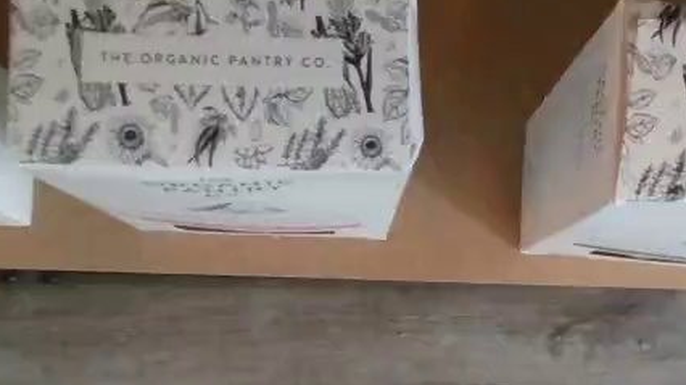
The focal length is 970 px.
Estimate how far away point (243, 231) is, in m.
0.421
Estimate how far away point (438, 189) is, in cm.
47.3
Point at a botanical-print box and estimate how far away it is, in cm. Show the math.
Location: (218, 95)
Edges: (10, 89), (419, 101)
Size in the image = √((419 - 10)² + (101 - 89)²) = 409 px
True size ≈ 12.1 cm
Depth = focal length · true size / size in the image = 970 · 12.1 / 409 = 28.7 cm
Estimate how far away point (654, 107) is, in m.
0.287
